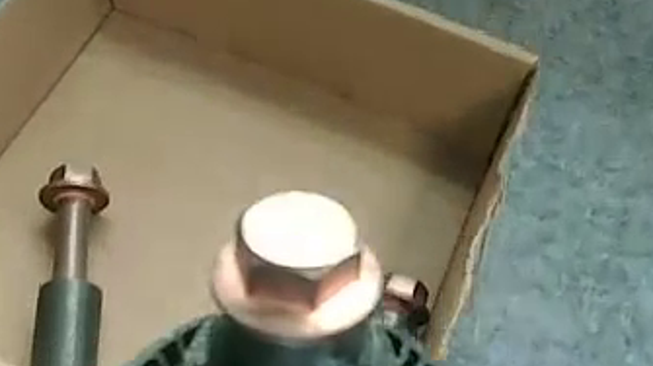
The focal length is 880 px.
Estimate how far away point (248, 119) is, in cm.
31.1
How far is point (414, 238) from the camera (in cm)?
29.3
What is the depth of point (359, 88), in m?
0.311
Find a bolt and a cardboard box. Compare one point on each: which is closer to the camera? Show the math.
Bolt: pixel (73, 193), depth ≈ 27.0 cm
Cardboard box: pixel (168, 55), depth ≈ 32.2 cm
Compare the depths: 27.0 < 32.2
Answer: bolt
